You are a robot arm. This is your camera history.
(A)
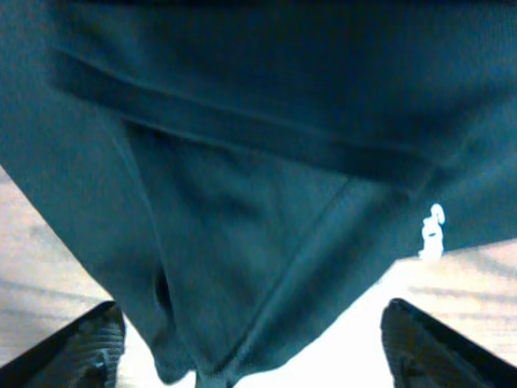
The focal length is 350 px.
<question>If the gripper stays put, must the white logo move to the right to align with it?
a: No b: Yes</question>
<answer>a: No</answer>
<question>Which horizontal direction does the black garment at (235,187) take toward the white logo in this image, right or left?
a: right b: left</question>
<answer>a: right</answer>
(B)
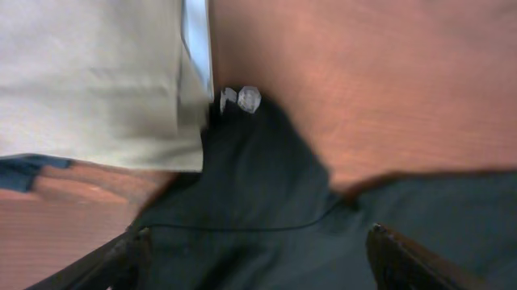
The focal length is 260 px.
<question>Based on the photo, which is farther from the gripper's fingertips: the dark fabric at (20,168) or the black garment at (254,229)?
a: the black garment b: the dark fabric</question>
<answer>b: the dark fabric</answer>
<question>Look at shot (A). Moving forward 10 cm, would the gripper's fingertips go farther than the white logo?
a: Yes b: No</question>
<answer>a: Yes</answer>
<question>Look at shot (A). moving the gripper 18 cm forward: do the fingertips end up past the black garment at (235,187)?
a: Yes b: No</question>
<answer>a: Yes</answer>
